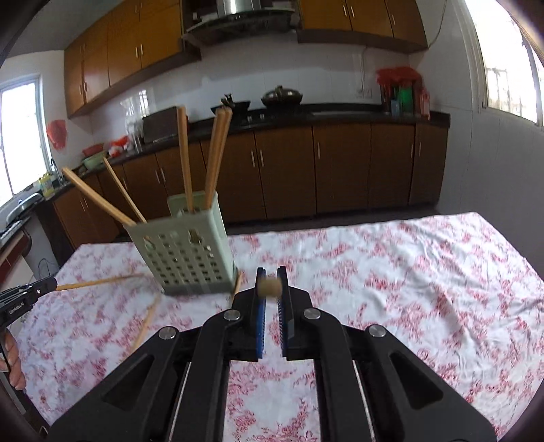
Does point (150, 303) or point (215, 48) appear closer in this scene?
point (150, 303)

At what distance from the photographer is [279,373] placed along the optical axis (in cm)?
19.0

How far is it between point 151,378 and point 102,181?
2126mm

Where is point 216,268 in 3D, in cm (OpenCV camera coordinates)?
(-7.7, 6.7, 28.4)

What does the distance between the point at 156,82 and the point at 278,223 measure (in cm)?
185.2

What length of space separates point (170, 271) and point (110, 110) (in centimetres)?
256.2

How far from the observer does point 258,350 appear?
63mm

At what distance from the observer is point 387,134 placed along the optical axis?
3.994 feet

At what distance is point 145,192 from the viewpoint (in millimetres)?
1506

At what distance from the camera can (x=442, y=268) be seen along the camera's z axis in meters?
0.272

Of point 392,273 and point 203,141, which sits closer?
point 392,273

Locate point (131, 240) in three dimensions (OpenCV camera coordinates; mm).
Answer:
(-1341, 190, 1673)

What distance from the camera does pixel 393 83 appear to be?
131.1cm

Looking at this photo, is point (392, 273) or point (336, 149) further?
point (336, 149)

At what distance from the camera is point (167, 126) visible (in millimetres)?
1691

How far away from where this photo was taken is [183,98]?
162.3 cm

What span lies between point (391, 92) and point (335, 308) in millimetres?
1954

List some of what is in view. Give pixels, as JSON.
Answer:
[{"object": "dark counter", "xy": [340, 111]}, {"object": "chopstick", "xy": [269, 288]}]
